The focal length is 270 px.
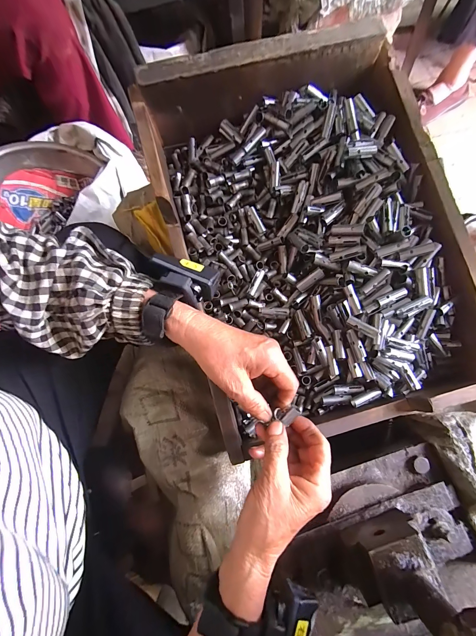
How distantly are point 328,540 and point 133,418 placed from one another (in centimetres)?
27.6

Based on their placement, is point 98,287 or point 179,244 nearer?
point 98,287

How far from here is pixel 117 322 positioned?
278 millimetres

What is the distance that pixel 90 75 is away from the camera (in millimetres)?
665

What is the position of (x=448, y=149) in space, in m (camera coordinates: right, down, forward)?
(0.726, -0.565, 0.944)

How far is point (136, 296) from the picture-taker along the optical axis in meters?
0.27

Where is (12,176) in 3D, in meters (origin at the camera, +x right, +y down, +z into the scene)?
(-0.510, -0.313, 0.697)

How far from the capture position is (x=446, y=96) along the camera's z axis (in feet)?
3.06

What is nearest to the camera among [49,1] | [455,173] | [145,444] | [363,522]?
[363,522]

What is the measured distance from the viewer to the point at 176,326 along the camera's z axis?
26.4 cm

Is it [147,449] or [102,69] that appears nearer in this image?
[147,449]

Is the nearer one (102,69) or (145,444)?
(145,444)

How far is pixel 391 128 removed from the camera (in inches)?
14.14

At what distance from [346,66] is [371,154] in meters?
0.13

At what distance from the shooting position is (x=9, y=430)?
263 mm

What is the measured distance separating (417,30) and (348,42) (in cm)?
86.4

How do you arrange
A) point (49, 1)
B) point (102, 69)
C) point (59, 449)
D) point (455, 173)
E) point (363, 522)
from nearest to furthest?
point (363, 522) → point (59, 449) → point (49, 1) → point (102, 69) → point (455, 173)

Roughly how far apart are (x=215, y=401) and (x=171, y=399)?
9.0 cm

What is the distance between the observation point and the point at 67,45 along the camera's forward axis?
611 millimetres

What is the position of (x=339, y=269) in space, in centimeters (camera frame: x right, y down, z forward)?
(13.4, -5.9, 35.3)

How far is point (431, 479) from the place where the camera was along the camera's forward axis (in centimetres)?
29.1

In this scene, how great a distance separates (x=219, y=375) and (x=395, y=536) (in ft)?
0.74

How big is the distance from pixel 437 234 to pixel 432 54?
1.30m
